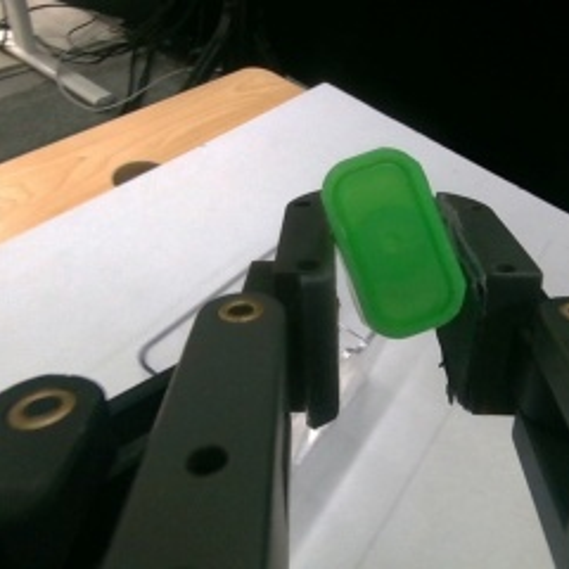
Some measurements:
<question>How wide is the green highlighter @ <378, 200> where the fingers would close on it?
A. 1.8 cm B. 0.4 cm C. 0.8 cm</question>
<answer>A</answer>
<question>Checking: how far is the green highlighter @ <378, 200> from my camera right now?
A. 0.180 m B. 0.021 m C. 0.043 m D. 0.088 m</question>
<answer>D</answer>
